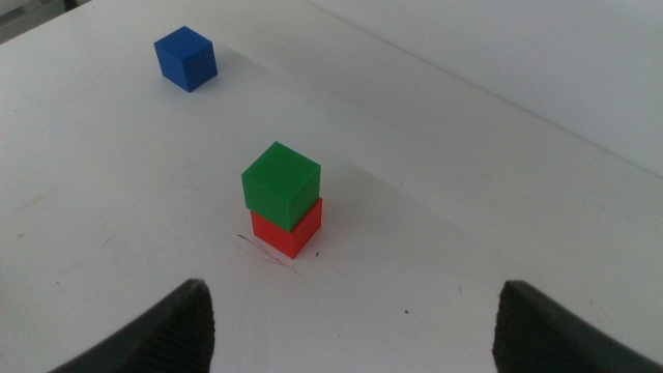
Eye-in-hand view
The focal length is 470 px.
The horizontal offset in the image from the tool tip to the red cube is 4.6 centimetres to the left.
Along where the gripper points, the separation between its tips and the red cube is 29.6 centimetres.
